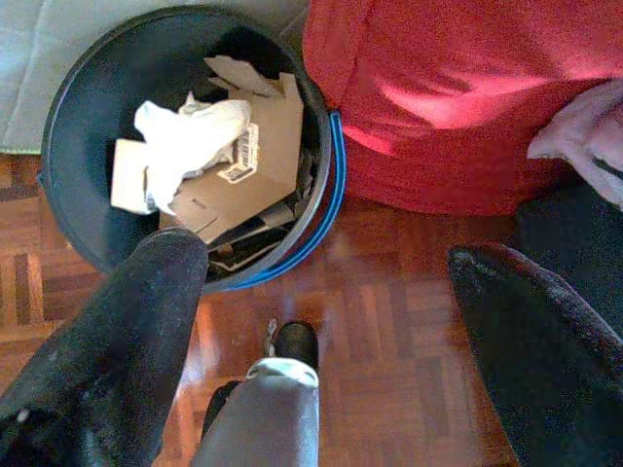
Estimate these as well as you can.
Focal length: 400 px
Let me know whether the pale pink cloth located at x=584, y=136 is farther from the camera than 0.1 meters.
Yes
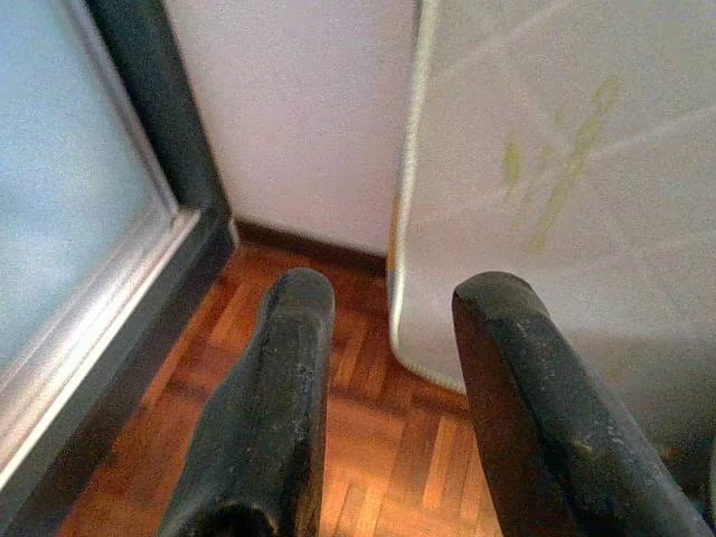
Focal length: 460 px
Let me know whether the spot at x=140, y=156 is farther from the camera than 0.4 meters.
Yes
